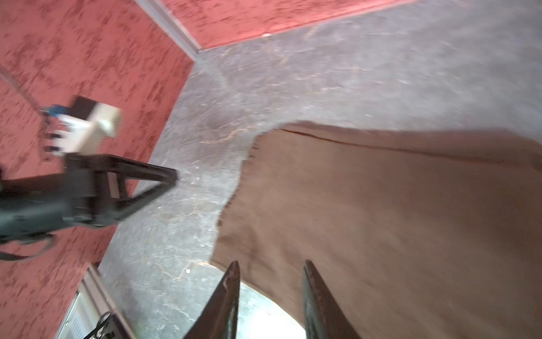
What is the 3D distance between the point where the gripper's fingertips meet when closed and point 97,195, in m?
0.203

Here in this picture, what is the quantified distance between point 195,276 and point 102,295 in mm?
321

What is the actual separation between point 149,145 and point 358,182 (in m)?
0.660

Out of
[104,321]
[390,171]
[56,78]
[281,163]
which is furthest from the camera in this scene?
[56,78]

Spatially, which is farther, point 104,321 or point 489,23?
point 104,321

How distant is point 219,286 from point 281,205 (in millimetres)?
242

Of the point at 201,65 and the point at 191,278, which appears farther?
the point at 201,65

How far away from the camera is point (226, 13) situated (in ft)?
1.731

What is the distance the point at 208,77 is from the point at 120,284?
1.826 ft

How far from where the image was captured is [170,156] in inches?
21.15

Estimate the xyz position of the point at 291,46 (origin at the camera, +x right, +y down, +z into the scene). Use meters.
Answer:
(0.056, -0.253, 0.437)

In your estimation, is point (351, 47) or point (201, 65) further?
point (201, 65)

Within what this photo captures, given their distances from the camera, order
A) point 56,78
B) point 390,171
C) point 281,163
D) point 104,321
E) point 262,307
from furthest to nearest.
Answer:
point 56,78 → point 104,321 → point 281,163 → point 262,307 → point 390,171

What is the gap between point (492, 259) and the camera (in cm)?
18.7

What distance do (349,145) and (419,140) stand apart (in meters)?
0.085

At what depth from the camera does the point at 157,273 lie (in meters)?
0.411

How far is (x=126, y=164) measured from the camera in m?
0.226

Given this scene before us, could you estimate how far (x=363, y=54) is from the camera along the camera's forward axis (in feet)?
1.112

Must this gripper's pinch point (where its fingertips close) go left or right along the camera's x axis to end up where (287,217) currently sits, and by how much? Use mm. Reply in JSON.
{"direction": "right", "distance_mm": 33}

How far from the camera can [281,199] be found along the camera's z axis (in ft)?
1.044

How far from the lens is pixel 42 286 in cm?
48.7

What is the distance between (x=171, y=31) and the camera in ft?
2.088

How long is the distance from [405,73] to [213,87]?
0.448 metres

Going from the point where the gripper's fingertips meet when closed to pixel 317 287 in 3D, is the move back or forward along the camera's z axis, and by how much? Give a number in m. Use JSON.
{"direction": "back", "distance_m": 0.020}

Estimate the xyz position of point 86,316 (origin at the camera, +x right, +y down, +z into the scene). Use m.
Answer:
(-0.453, 0.357, 0.480)

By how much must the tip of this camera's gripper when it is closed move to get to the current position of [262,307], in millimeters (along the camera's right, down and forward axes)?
(-5, 147, 188)

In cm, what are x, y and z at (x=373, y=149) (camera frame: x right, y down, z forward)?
(15.3, -2.1, 27.7)
